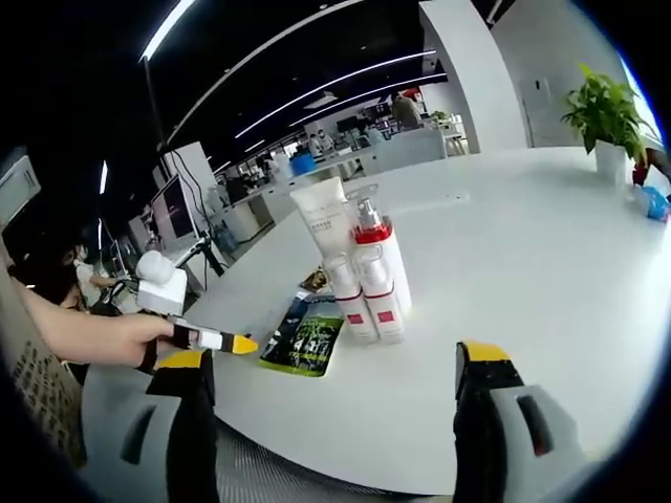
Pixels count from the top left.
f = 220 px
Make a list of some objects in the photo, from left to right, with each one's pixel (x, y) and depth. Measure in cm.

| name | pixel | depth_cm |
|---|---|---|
| computer monitor | [173, 220] | 63.7 |
| green snack pouch | [303, 343] | 28.2 |
| white squeeze tube | [321, 205] | 23.1 |
| white squeeze tube | [347, 290] | 21.0 |
| computer monitor | [348, 124] | 462.9 |
| small white red bottle | [371, 228] | 21.5 |
| white squeeze tube | [375, 278] | 19.4 |
| computer monitor | [380, 110] | 405.3 |

